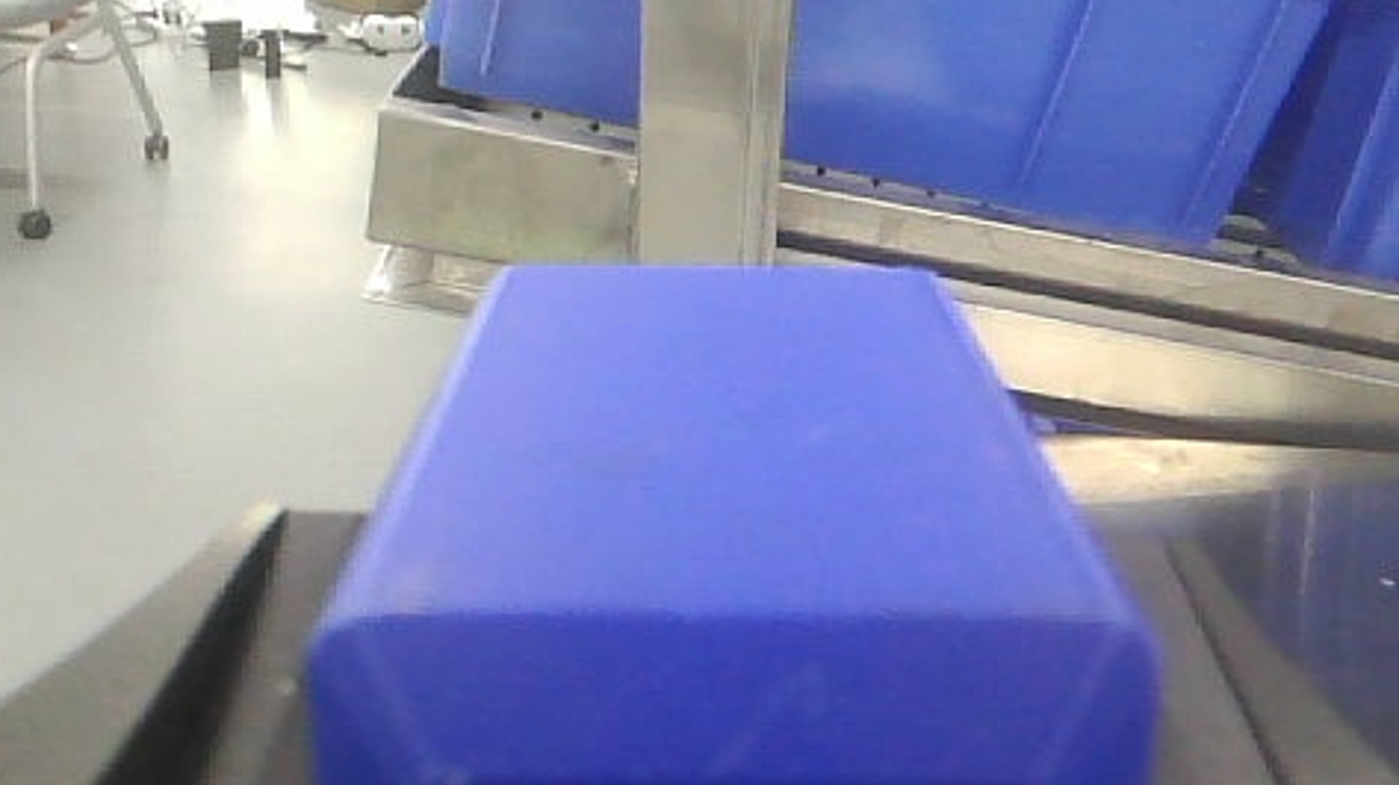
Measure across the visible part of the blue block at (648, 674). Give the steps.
True size ≈ 4.2 cm
Opposite edges: (311, 674), (1155, 674)
Apparent size = 1155 − 311 = 844 px
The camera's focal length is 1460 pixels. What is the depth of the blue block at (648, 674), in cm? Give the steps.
Depth = focal length × true size ÷ apparent size = 1460 × 4.2 ÷ 844 = 7.3 cm
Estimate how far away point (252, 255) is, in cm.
258.9
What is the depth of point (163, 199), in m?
2.798
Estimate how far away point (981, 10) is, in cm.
72.8
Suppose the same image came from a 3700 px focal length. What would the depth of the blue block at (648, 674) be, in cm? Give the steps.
Depth = focal length × true size ÷ apparent size = 3700 × 4.2 ÷ 844 = 18.4 cm
